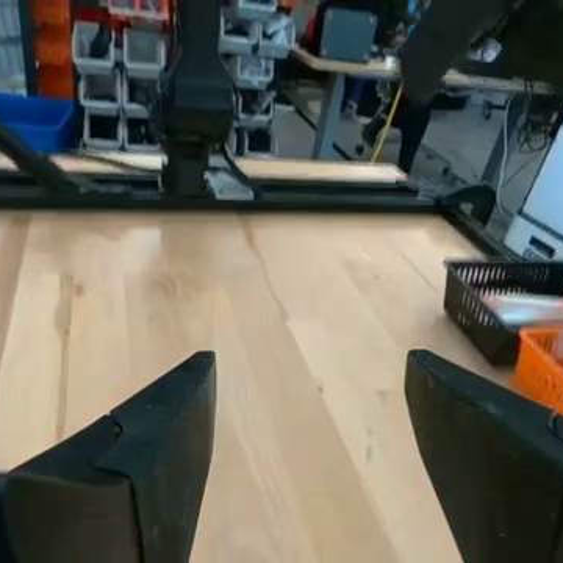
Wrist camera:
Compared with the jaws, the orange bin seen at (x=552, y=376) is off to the right.
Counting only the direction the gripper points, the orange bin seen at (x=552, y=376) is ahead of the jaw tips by 0.233m.
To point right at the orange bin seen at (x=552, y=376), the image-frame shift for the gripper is down.
